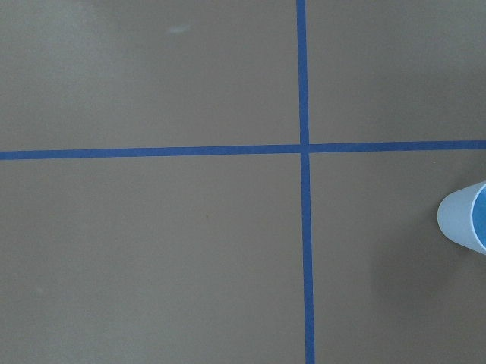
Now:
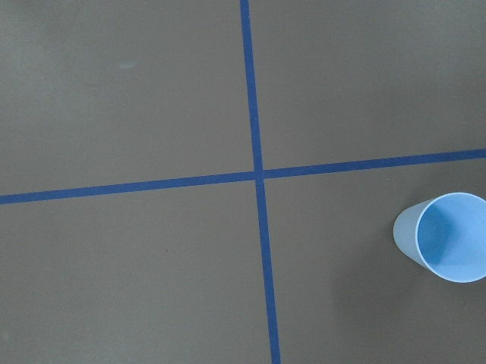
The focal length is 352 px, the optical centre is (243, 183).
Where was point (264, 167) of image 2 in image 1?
[310, 141]
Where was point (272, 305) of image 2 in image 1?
[310, 279]
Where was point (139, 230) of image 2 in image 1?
[180, 195]
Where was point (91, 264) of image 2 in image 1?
[130, 226]
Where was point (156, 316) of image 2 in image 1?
[191, 282]
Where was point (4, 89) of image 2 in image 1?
[52, 44]
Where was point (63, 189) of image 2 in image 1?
[106, 149]
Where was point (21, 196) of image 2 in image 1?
[63, 153]
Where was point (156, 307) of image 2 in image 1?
[192, 273]
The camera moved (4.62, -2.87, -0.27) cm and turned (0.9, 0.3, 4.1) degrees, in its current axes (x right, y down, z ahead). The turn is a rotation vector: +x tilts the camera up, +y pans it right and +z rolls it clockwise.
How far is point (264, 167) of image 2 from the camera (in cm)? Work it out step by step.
In image 1: (310, 141)
Lens distortion: small
Corrected for the turn = (310, 141) rotated by (-0.9, -0.3, -4.1) degrees = (305, 142)
Shift in x = 305 - 264 = 41 px
Pixels from centre = 305 - 243 = 62 px
Depth = (focal length * move right - pixels from centre * move ahead) / shift = (352 * 4.62 - 62 * (-0.27)) / 41 = (1626.24 - (-16.74)) / 41 = 1642.98 / 41 = 40.1 cm
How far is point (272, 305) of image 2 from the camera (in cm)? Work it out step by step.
In image 1: (310, 279)
Lens distortion: small
Corrected for the turn = (310, 279) rotated by (-0.9, -0.3, -4.1) degrees = (315, 280)
Shift in x = 315 - 272 = 43 px
Pixels from centre = 315 - 243 = 72 px
Depth = (focal length * move right - pixels from centre * move ahead) / shift = (352 * 4.62 - 72 * (-0.27)) / 43 = (1626.24 - (-19.44)) / 43 = 1645.68 / 43 = 38.3 cm
